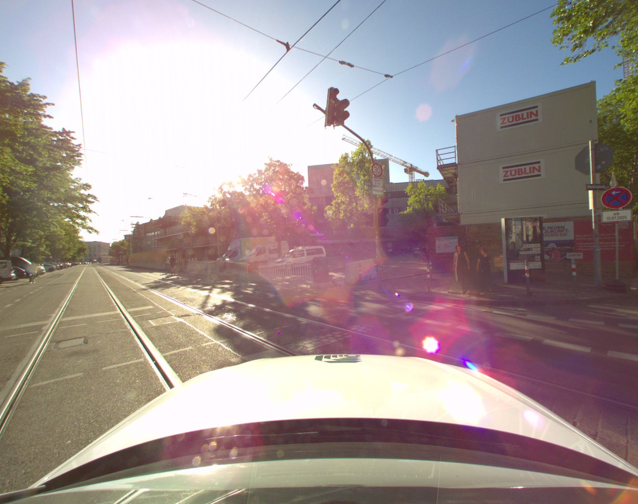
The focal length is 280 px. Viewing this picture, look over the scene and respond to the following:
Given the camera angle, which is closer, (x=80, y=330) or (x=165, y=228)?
(x=80, y=330)

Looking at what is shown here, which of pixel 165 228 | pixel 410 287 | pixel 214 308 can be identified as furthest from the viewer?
pixel 165 228

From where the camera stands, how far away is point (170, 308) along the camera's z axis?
9103 millimetres

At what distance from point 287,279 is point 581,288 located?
44.8ft

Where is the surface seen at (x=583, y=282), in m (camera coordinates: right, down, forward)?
(9.21, 1.05, 9.24)

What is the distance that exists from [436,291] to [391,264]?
12681mm

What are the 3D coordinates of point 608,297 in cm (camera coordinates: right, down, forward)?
(751, 117, 684)

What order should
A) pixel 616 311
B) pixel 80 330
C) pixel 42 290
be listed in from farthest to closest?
pixel 42 290, pixel 80 330, pixel 616 311

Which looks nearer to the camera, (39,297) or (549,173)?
(549,173)

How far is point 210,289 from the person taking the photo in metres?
14.4

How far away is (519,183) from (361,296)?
1117cm

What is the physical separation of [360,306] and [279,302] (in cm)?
276

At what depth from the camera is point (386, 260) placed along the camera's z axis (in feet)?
88.5

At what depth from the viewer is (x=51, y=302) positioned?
1253cm

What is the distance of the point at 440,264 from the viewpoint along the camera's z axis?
15.2 meters

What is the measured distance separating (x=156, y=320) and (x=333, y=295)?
5593 millimetres

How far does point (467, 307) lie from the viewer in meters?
6.95

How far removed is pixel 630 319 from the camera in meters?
5.03

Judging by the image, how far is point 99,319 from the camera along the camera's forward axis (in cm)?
799

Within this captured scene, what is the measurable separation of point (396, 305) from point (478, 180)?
1131 centimetres

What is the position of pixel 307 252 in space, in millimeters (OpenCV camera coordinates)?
(-913, 59, 23743)

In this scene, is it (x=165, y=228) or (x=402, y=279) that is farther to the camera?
(x=165, y=228)

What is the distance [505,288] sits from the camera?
870cm
